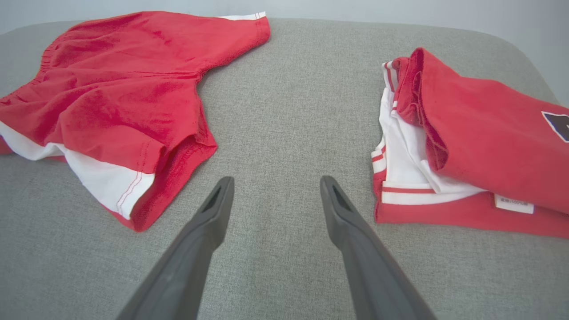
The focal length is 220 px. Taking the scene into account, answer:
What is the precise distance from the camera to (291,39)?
0.296 metres

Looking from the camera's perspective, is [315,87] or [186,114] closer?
[186,114]

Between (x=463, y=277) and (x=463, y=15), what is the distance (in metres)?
0.517

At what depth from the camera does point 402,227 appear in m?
0.167

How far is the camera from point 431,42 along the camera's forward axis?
294mm

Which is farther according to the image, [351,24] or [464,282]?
[351,24]

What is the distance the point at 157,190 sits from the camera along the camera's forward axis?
180 millimetres

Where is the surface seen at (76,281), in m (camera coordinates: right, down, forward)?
(-0.168, 0.099, 0.168)

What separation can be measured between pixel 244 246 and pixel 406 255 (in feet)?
0.394

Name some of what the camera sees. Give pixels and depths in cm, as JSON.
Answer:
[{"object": "garment", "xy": [120, 89], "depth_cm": 20.3}]

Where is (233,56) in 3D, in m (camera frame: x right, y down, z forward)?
(-0.062, -0.124, 0.263)

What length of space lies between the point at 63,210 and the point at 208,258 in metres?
0.210

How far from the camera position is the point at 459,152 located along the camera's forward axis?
0.471 feet

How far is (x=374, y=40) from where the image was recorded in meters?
0.291

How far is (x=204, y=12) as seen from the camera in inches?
20.17

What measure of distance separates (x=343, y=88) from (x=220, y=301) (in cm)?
22.5

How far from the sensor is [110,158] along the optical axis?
0.182 m

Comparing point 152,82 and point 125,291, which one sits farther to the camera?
point 152,82
